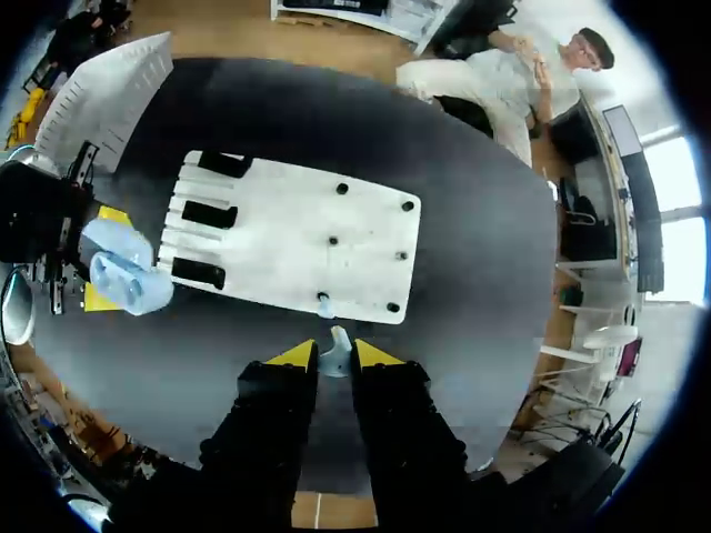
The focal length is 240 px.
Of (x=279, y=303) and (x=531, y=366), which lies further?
(x=531, y=366)

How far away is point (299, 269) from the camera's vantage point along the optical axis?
246 millimetres

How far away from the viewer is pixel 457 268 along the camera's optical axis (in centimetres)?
29.0

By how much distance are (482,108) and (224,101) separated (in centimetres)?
100.7

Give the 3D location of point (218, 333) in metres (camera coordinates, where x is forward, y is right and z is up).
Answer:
(0.230, -0.140, -0.085)

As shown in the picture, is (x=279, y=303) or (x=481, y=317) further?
(x=481, y=317)

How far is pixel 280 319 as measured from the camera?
9.64 inches

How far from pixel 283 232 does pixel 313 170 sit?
0.079m

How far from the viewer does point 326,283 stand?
251 millimetres

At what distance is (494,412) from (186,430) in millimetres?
523

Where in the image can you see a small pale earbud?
(334, 358)

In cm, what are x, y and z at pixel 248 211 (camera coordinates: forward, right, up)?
(23.7, -10.2, 5.1)

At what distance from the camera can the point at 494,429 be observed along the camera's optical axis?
30.6 cm

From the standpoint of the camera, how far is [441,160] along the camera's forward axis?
0.295 metres

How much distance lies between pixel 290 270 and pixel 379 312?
109 mm

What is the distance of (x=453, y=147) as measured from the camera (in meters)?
0.302

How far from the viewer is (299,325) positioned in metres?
0.248
